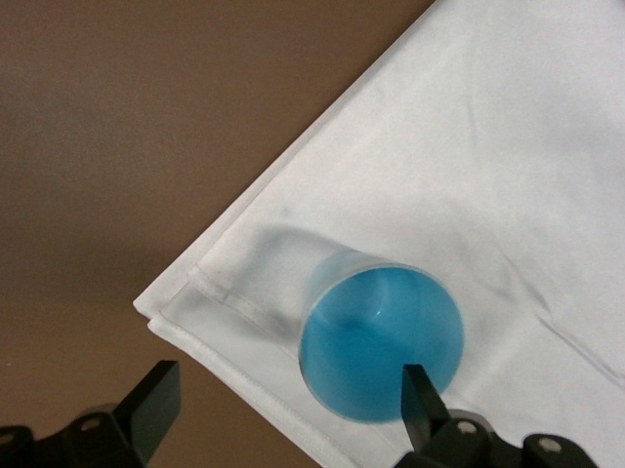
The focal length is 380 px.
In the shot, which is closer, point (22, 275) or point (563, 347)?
point (22, 275)

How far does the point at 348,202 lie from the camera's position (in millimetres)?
242

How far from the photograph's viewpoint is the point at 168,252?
0.238m

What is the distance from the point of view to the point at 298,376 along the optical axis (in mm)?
253

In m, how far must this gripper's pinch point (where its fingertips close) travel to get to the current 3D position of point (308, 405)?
0.106

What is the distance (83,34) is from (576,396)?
412 mm

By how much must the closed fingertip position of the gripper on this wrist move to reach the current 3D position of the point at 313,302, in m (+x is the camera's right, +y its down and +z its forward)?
(0.009, -0.021, 0.076)

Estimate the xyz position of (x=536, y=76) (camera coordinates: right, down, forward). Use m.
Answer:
(0.144, -0.105, 0.244)

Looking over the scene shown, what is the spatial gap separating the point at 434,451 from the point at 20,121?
267 mm

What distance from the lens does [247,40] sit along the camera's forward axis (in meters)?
0.225

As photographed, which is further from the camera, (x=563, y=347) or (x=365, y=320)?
(x=563, y=347)

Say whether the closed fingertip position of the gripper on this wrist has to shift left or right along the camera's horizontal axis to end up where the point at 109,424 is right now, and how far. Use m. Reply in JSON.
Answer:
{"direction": "left", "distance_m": 0.047}

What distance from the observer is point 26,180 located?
224mm

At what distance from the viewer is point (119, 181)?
22.9 cm

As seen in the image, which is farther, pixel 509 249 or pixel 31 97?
pixel 509 249

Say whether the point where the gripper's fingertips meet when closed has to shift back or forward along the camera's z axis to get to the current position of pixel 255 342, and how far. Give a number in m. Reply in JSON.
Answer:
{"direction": "forward", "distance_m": 0.082}

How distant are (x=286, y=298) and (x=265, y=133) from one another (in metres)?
0.106

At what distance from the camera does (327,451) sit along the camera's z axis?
10.32 inches

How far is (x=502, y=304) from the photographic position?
0.869ft

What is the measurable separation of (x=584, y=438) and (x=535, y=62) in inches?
10.98

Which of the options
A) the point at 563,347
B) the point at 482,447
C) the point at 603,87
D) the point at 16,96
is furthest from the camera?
the point at 563,347

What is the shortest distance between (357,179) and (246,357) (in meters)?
0.136

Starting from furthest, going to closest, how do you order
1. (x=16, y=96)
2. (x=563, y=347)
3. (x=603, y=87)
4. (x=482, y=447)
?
(x=563, y=347), (x=603, y=87), (x=16, y=96), (x=482, y=447)

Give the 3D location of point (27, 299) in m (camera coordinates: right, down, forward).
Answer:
(-0.179, 0.038, 0.233)

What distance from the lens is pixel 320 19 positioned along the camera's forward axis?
0.228m

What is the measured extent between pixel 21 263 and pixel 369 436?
0.833 ft

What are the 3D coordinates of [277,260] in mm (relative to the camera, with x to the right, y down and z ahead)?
(-24, 14, 242)
